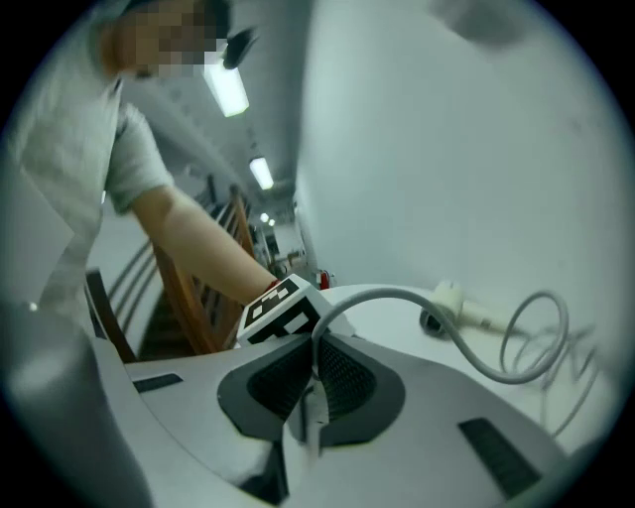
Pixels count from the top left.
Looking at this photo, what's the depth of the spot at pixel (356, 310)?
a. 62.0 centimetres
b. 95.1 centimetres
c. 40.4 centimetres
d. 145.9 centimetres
c
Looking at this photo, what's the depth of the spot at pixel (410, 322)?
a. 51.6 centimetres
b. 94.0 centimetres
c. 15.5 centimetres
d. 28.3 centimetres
d
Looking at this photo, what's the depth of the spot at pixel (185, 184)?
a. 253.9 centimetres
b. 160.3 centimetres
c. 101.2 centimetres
a
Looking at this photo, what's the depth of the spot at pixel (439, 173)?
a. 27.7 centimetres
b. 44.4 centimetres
a
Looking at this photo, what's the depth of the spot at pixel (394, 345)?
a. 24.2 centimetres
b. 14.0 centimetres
a
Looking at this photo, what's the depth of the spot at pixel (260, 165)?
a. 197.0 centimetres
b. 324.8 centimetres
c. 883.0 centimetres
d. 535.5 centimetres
a
